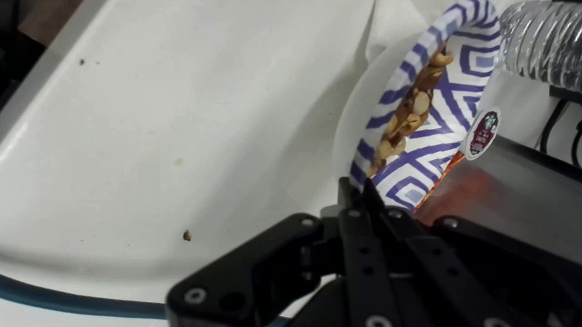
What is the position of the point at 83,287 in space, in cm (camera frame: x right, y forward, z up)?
(-11.7, 18.7, -6.9)

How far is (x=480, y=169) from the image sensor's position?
375mm

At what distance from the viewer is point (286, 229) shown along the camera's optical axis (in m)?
0.12

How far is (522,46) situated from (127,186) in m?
0.32

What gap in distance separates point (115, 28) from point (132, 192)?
82 millimetres

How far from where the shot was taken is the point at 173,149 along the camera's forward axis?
0.584 ft

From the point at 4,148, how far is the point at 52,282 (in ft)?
0.26

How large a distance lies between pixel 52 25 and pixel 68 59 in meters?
0.04

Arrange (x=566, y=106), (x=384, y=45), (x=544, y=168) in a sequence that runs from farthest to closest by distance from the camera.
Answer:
(x=566, y=106)
(x=544, y=168)
(x=384, y=45)

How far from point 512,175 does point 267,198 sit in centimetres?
28.6

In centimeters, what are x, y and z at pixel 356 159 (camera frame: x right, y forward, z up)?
(2.8, 14.7, 0.2)

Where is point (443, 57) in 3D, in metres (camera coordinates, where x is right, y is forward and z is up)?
(0.087, 0.192, 0.061)

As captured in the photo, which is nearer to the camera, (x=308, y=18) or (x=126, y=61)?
(x=126, y=61)

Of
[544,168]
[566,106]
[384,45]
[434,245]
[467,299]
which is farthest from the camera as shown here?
[566,106]

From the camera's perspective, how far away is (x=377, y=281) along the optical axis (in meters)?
0.08

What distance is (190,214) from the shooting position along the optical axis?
0.20 meters

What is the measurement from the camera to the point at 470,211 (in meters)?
0.36

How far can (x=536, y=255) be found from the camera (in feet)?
0.33

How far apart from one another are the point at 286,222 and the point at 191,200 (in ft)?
0.33

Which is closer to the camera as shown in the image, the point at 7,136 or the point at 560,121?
the point at 7,136

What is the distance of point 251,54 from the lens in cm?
17.7

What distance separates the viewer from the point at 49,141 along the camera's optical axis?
14.3 cm

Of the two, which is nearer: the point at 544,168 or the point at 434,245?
the point at 434,245
